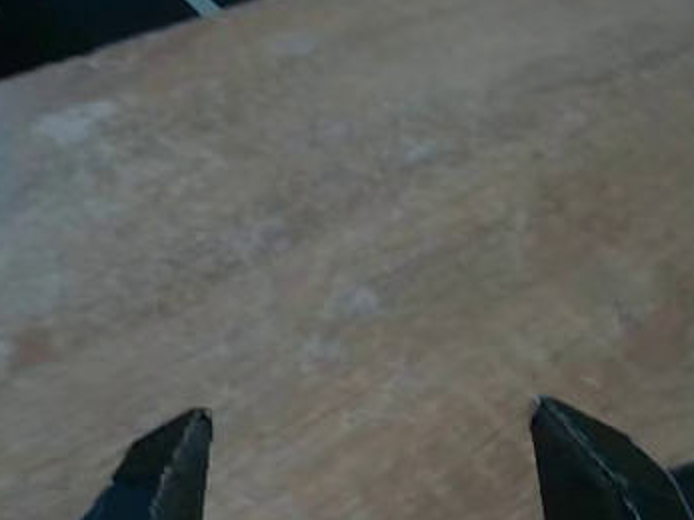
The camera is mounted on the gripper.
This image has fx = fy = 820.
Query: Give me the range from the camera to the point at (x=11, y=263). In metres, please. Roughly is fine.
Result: 0.23 m
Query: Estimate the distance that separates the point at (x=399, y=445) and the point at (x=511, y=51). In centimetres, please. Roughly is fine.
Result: 18 cm
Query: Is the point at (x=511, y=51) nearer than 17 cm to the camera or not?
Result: No
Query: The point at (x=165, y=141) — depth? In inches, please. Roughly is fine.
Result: 11 in
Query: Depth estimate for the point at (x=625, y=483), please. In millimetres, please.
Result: 81 mm
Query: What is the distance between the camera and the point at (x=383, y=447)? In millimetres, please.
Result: 202 mm
